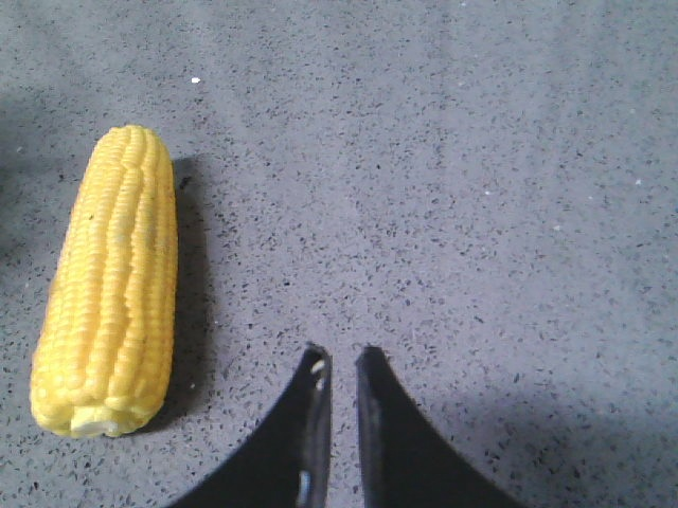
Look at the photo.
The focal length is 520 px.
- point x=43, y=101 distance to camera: 14.4 in.
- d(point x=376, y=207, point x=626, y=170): 5.0 in.
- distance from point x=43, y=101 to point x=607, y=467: 15.5 in.
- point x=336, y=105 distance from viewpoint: 12.7 in.
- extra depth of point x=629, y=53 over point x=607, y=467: 5.2 in.
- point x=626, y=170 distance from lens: 10.4 in.
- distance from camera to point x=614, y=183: 10.2 in.
